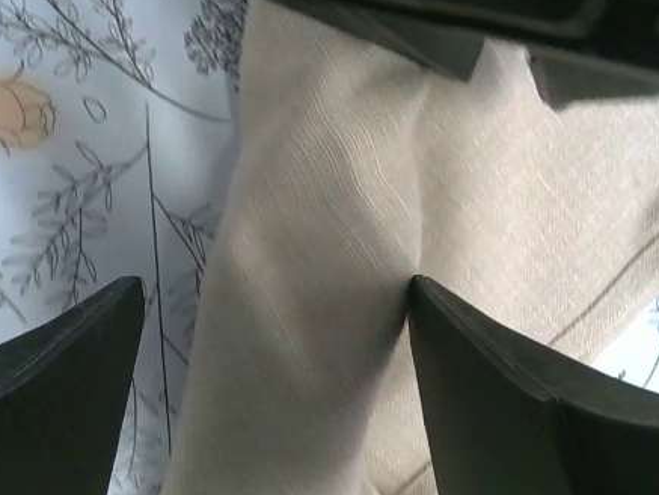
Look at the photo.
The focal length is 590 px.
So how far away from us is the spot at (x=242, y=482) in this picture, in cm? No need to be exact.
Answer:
16 cm.
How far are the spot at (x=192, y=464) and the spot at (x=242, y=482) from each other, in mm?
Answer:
14 mm.
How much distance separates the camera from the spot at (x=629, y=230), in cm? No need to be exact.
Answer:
20 cm.
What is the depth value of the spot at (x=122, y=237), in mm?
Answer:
158 mm.
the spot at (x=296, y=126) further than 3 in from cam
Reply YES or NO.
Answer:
YES.
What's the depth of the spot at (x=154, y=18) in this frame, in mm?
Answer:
147 mm.
